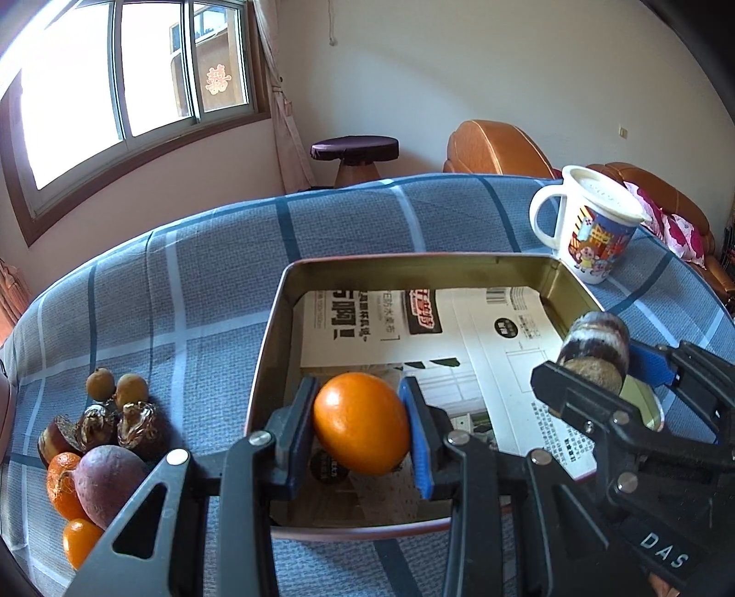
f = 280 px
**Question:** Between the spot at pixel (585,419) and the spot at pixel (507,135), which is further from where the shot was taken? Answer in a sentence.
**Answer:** Of the pair the spot at pixel (507,135) and the spot at pixel (585,419), the one farther out is the spot at pixel (507,135).

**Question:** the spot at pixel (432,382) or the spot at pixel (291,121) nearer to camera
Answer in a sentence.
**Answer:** Measured from the camera, the closer of the spot at pixel (432,382) and the spot at pixel (291,121) is the spot at pixel (432,382).

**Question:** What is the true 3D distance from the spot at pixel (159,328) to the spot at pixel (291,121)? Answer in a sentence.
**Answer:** The segment joining the spot at pixel (159,328) and the spot at pixel (291,121) has a length of 2.191m.

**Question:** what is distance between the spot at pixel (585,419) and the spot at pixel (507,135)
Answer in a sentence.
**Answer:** The direct distance between the spot at pixel (585,419) and the spot at pixel (507,135) works out to 1.294m.

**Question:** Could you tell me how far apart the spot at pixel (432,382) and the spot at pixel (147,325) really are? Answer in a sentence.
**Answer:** A string stretched from the spot at pixel (432,382) to the spot at pixel (147,325) would measure 0.222m.

